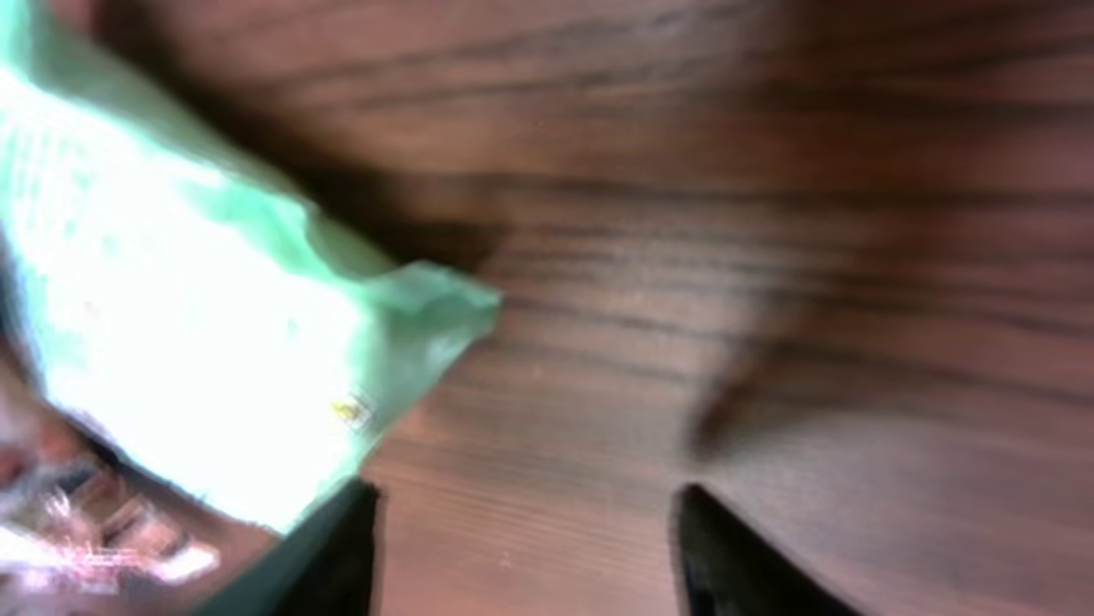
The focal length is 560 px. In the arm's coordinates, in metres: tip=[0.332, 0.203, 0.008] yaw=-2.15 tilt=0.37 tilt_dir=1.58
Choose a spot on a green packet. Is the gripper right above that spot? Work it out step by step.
Green packet: at (226, 332)
Spot straight below the gripper: (570, 431)
Error right in the picture: about -0.049 m
Error up in the picture: about 0.030 m
Picture right, in the arm's axes = (cos(yaw), sin(yaw)) = (cos(-2.15), sin(-2.15)) = (-0.547, -0.837)
Picture up, in the arm's axes = (-sin(yaw), cos(yaw)) = (0.837, -0.547)
Move = error right * picture right + error up * picture up = -0.049 * (-0.547, -0.837) + 0.030 * (0.837, -0.547) = (0.052, 0.025) m
New position = tip + move = (0.332, 0.203) + (0.052, 0.025) = (0.384, 0.228) m
Distance to move = sqrt(0.052^2 + 0.025^2) = 0.058 m
Lined up (within 0.02 m)? 0.058 >= 0.02, so no
